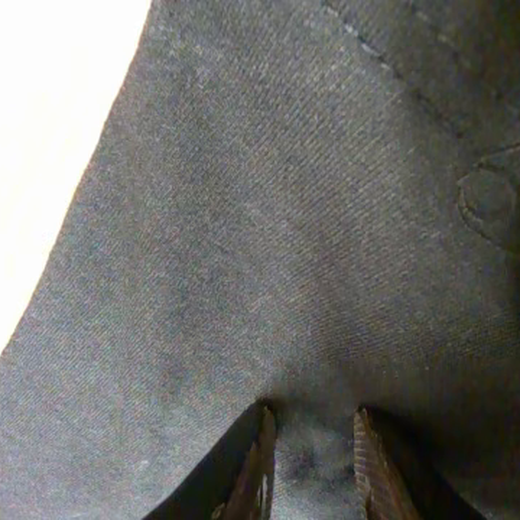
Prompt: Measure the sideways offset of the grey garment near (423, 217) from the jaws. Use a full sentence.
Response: Relative to the jaws, the side-to-side position of the grey garment near (423, 217) is 17 millimetres to the right.

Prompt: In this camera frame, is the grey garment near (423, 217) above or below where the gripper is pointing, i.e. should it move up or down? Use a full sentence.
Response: For the fingers to point right at the grey garment near (423, 217), the wrist-cam view says move up.

